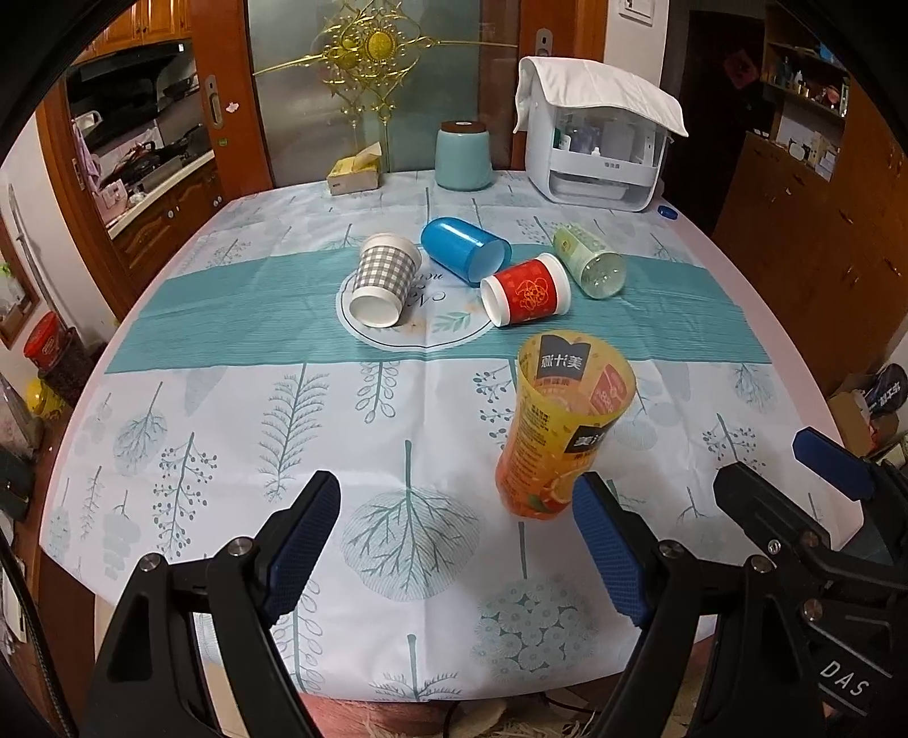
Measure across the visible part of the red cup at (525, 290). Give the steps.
Real size: about 6.0 cm
Endpoints: (518, 263), (533, 320)
Size in the image = sqrt((533 - 518)^2 + (320 - 263)^2) = 59 px
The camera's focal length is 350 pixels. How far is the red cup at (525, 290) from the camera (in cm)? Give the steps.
Distance = focal length * real size / size in the image = 350 * 6.0 / 59 = 35.6 cm
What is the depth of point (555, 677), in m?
0.167
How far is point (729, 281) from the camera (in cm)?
46.1
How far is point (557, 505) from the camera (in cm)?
21.4
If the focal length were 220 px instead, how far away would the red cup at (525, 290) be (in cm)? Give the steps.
Distance = focal length * real size / size in the image = 220 * 6.0 / 59 = 22.4 cm
